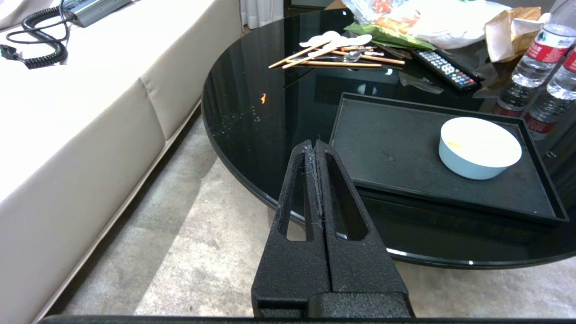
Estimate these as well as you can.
### How far away from the viewer does the dish at (479, 147) sit? Give it in m. Format: JSON
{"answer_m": 0.528}

### The tray at (395, 149) — depth? Give it in m. Format: JSON
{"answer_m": 0.548}

### distance from camera to the spot at pixel (177, 51)? Give it in m. Format: JSON
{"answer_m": 1.001}

### Could you work out the distance between the spot at pixel (231, 208) and the dish at (479, 147)? Give it in m. Format: JSON
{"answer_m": 0.743}

### Q: distance between the spot at pixel (218, 44) and the tray at (395, 149)? Give it in m. Format: JSON
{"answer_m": 1.027}

### Compare the spot at pixel (298, 137) with the spot at pixel (196, 77): which one is closer to the camera? Format: JSON
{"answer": "spot at pixel (298, 137)"}

